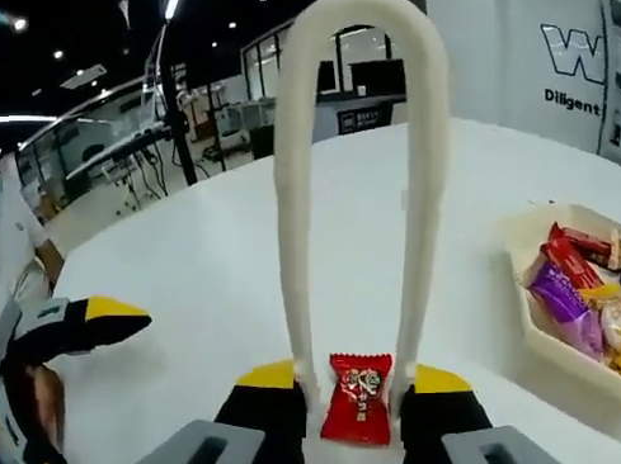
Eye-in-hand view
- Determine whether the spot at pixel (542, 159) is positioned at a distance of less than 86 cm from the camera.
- Yes.
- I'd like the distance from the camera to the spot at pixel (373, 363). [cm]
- 12.0 cm.
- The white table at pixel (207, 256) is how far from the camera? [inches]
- 10.0 in.
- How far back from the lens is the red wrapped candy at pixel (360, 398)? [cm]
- 10.4 cm.
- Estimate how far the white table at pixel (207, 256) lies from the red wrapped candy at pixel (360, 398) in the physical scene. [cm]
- 20.1 cm.
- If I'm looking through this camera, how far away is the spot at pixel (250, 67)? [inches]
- 195.4 in.
